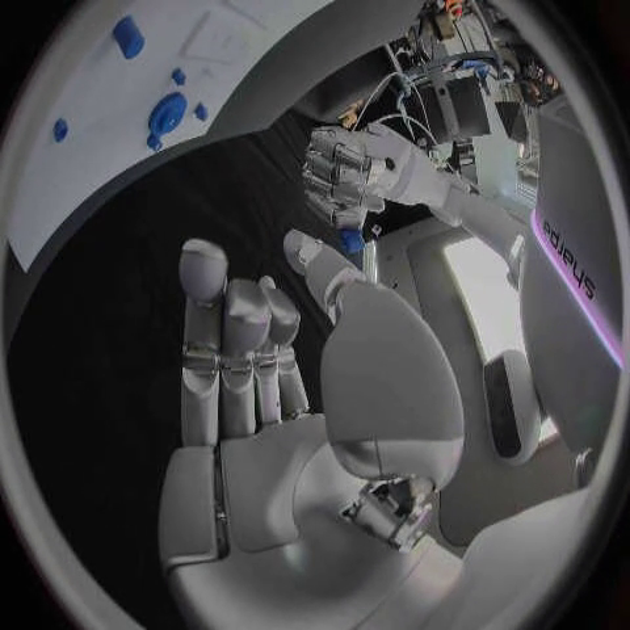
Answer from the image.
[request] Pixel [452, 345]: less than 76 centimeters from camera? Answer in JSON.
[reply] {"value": false}
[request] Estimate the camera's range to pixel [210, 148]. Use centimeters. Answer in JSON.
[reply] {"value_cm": 74.2}
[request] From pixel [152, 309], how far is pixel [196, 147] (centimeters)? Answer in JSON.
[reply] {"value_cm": 46.3}
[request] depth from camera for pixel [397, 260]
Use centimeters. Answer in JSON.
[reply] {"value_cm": 242.8}
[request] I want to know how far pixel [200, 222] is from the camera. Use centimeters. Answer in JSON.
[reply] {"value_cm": 69.3}
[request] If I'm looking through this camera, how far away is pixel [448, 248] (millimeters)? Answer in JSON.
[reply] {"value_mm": 1951}
